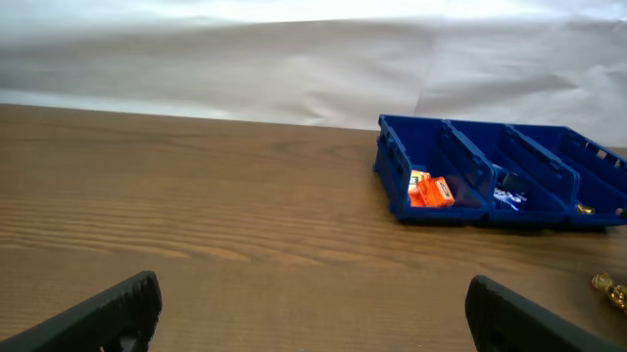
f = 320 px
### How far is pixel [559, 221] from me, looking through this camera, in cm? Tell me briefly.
In camera coordinates, pixel [559, 221] has a depth of 38.1 cm.

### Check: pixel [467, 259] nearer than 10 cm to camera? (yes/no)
no

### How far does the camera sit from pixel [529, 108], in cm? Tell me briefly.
The distance between the lens and pixel [529, 108] is 59.6 cm.

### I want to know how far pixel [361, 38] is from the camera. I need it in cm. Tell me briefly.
Pixel [361, 38] sits 53.1 cm from the camera.

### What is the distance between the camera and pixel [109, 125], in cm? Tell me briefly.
The scene depth at pixel [109, 125] is 55.9 cm.

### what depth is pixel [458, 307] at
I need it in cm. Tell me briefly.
The distance from the camera to pixel [458, 307] is 29.4 cm.

